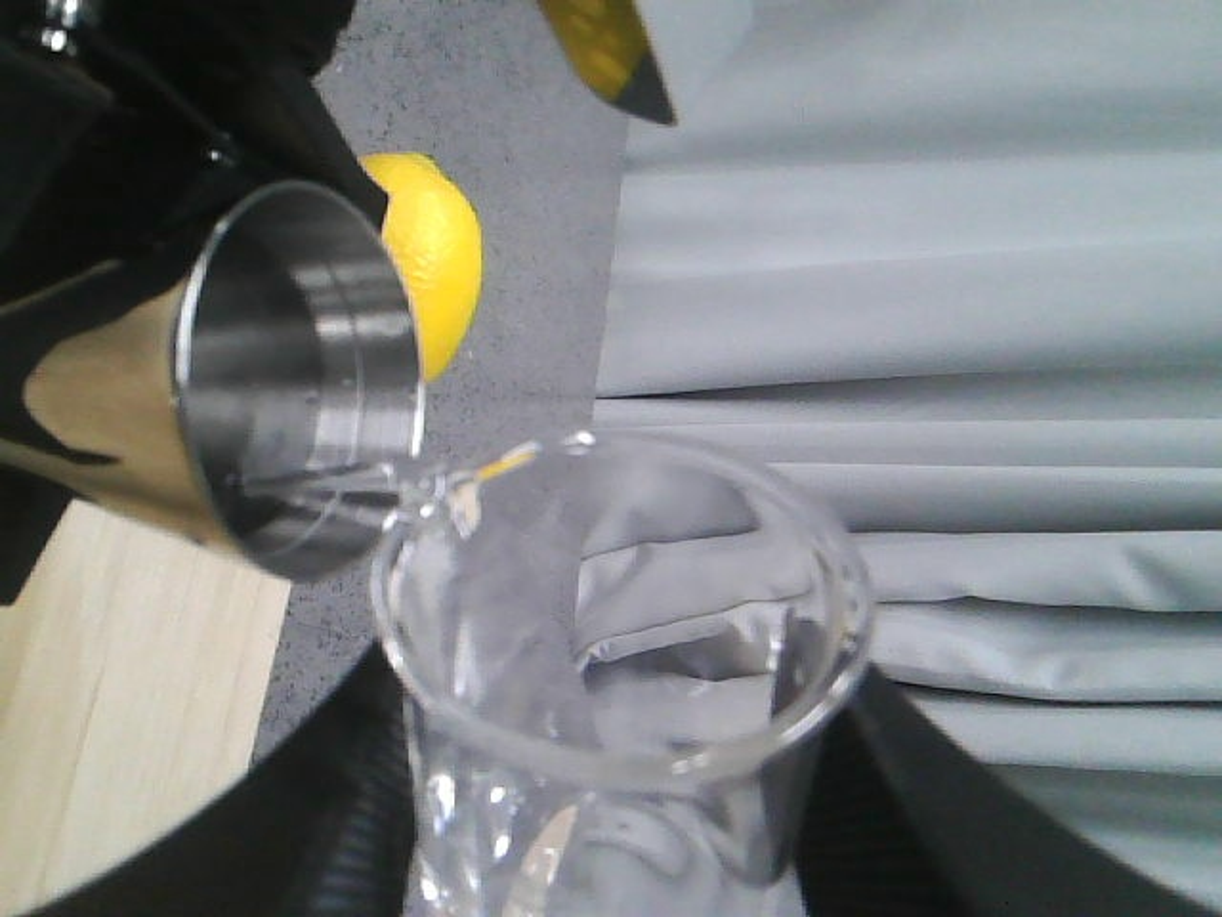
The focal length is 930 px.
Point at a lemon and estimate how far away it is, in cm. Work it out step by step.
Pixel: (430, 228)
Endpoints: (408, 153), (462, 338)
Apparent span = √((462 - 408)² + (338 - 153)²) = 193 px
True span ≈ 6.2 cm
Depth = focal length · true span / apparent span = 930 · 6.2 / 193 = 29.9 cm
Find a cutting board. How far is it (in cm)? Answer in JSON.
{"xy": [138, 635], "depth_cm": 26.4}
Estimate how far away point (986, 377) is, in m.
0.63
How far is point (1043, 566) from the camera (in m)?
0.54
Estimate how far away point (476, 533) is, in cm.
11.6
